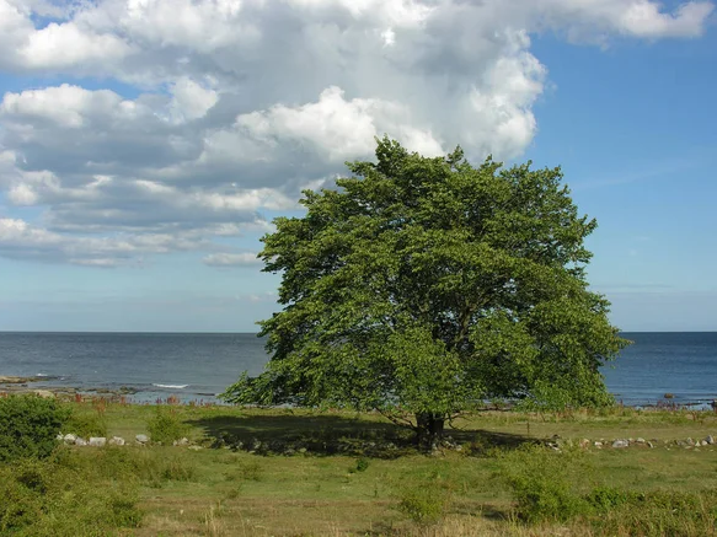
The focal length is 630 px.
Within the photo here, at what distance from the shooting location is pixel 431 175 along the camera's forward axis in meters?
27.9

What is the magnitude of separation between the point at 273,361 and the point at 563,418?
22981 mm

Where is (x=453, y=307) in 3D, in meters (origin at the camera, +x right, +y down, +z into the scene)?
(4.14, 1.72, 27.44)

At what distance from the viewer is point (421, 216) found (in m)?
26.9

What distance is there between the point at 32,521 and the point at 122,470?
7909mm

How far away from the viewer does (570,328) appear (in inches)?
973

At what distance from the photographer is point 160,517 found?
16495 mm

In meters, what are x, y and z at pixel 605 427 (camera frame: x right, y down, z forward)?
(14.68, 9.42, 37.33)

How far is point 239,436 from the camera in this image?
3306 cm

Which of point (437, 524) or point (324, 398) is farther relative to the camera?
point (324, 398)

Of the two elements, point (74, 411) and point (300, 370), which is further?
point (74, 411)

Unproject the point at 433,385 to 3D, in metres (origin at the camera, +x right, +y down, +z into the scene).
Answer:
(2.90, 4.51, 24.27)

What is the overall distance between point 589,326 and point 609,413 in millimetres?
22356

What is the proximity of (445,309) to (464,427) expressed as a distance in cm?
1264

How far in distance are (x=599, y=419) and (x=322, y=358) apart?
2396 centimetres

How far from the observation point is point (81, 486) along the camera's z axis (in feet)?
49.2

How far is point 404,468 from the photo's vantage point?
24.8m

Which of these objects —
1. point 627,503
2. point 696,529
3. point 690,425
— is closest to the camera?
point 696,529

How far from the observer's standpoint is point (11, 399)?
936 inches

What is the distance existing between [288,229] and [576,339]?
13984 mm

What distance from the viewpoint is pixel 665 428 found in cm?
3627

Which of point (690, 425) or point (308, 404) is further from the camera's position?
point (690, 425)

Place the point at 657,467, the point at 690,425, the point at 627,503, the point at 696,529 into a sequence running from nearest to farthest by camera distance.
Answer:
1. the point at 696,529
2. the point at 627,503
3. the point at 657,467
4. the point at 690,425
